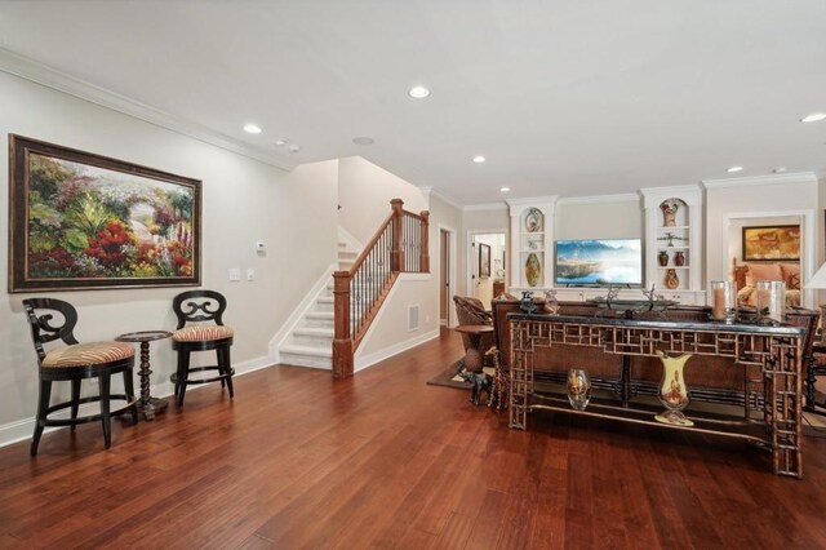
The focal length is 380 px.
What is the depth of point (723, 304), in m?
2.492
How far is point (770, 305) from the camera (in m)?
2.338
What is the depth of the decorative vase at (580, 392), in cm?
262.3
